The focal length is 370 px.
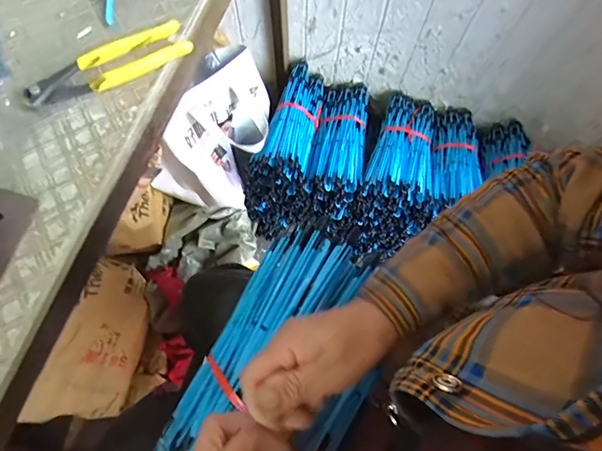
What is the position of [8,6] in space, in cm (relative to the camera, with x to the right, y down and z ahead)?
(-32.3, -24.3, 41.2)

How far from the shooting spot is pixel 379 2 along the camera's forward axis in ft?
2.322

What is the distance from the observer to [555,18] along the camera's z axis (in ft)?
2.091

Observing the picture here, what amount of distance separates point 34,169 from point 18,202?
41 mm

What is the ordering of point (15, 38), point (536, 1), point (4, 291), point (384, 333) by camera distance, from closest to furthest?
point (384, 333) < point (4, 291) < point (15, 38) < point (536, 1)

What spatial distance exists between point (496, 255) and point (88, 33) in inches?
17.85

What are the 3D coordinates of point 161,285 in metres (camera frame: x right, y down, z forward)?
(-0.363, 0.157, 0.973)

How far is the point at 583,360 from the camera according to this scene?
6.77 inches

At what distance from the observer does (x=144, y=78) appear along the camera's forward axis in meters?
0.380

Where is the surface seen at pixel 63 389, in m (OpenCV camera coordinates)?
(-0.512, 0.354, 0.805)

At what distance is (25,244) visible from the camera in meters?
0.317

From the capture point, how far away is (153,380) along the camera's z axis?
965 millimetres

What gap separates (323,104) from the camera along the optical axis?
860 mm

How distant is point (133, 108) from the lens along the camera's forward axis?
0.366 meters

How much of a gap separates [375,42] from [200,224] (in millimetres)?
582

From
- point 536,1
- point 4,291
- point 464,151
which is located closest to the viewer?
point 4,291

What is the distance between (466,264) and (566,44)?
25.37 inches

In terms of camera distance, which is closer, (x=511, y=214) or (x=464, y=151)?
(x=511, y=214)

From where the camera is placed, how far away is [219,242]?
0.966 metres

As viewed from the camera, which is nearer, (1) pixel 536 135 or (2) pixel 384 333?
(2) pixel 384 333

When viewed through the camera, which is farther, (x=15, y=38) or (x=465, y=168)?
(x=465, y=168)

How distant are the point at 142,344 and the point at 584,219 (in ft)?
3.231

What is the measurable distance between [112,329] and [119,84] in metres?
0.665
